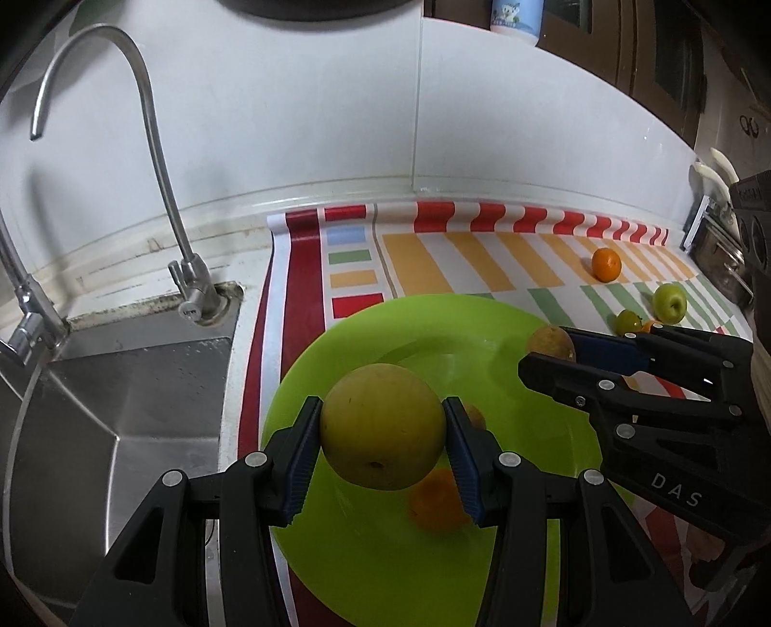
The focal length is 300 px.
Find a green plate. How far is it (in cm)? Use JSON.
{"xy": [354, 547], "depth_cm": 10.7}
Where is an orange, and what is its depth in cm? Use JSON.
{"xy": [606, 262], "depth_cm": 26.1}
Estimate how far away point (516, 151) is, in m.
0.28
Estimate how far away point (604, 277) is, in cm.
26.8
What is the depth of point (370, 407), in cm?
9.7
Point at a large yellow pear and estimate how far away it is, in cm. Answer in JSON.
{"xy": [381, 416], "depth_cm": 9.5}
